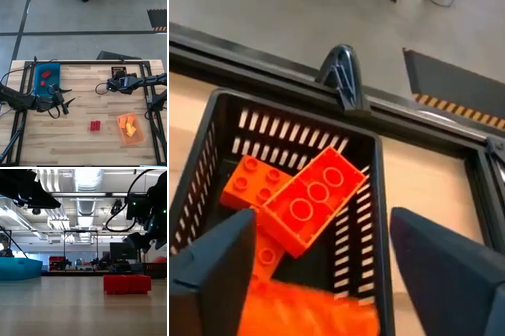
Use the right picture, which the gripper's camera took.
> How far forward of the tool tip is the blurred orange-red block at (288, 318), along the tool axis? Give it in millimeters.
17 mm
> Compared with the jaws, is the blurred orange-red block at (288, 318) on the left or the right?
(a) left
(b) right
(a) left
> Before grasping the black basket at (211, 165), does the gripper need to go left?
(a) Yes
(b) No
(a) Yes
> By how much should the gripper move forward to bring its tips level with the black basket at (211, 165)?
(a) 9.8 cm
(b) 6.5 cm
(a) 9.8 cm
